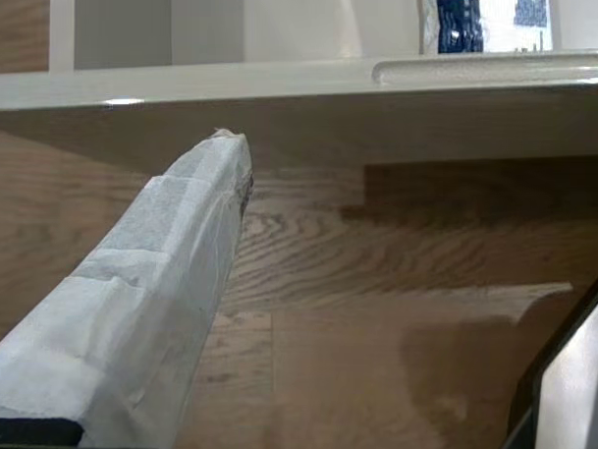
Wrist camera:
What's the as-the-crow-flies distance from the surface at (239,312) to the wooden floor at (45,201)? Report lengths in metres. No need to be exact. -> 0.32 metres
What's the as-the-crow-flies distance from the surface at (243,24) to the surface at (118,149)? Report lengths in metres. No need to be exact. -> 0.16 metres
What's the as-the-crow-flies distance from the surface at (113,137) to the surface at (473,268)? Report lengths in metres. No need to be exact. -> 0.58 metres
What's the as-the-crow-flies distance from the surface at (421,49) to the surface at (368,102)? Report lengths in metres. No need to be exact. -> 0.21 metres
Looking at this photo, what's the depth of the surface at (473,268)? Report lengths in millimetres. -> 850 millimetres
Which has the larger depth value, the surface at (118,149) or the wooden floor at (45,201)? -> the wooden floor at (45,201)
